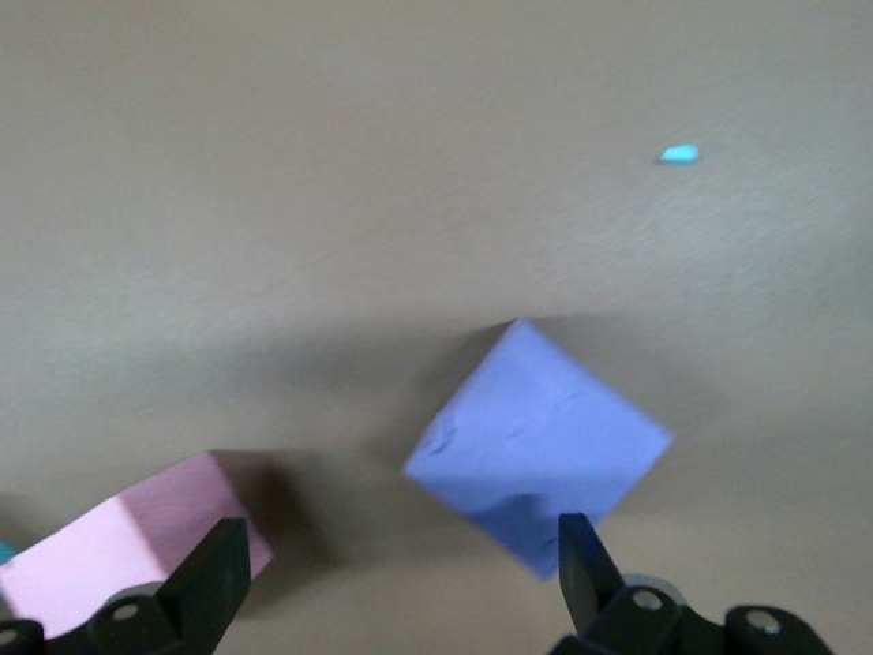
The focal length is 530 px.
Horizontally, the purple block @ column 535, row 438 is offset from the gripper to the right.
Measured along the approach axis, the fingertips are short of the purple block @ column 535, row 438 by 0.005 m.
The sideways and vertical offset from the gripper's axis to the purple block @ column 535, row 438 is 0.041 m to the right and 0.025 m up.
